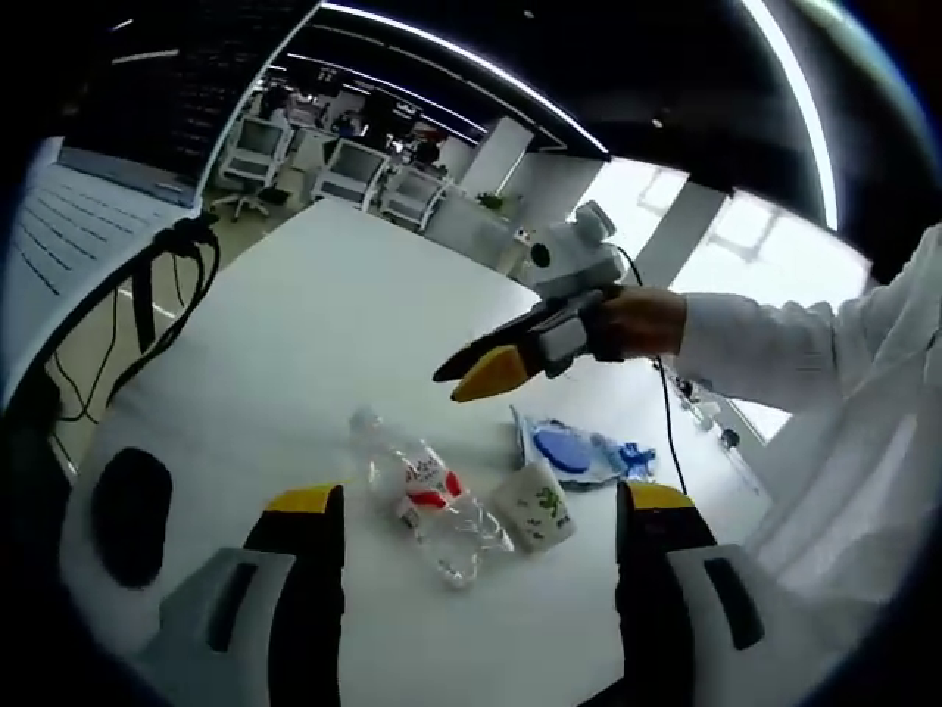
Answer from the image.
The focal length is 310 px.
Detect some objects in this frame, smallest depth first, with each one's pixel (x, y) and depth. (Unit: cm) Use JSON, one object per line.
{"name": "clear plastic bottle", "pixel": [406, 477], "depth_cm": 21.4}
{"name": "white paper cup", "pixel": [532, 500], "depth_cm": 26.3}
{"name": "blue plastic package", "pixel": [579, 458], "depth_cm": 42.1}
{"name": "white office chair", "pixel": [253, 158], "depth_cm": 161.7}
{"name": "white office chair", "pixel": [352, 173], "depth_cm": 201.8}
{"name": "white office chair", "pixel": [412, 196], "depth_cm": 274.4}
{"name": "green plant", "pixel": [493, 202], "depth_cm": 358.3}

